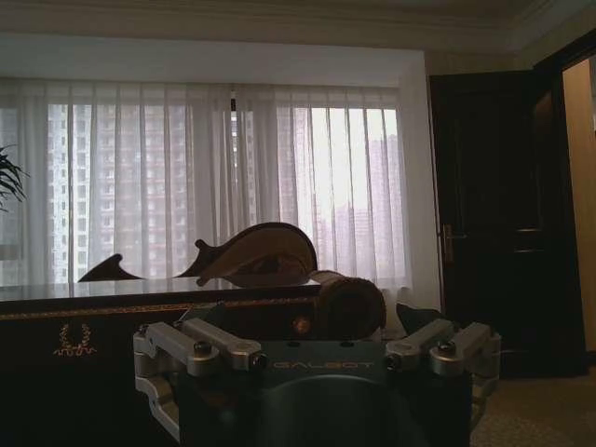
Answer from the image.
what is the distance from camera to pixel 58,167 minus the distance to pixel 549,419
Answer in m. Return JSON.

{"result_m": 1.16}

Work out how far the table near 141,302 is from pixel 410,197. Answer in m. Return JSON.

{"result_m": 2.34}

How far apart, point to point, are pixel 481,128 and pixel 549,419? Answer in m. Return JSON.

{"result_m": 1.71}

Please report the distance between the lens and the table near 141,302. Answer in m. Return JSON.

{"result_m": 0.87}

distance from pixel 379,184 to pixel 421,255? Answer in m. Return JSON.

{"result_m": 0.95}

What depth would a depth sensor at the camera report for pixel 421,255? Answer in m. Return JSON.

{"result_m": 2.68}

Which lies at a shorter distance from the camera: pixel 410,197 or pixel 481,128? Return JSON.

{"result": "pixel 481,128"}

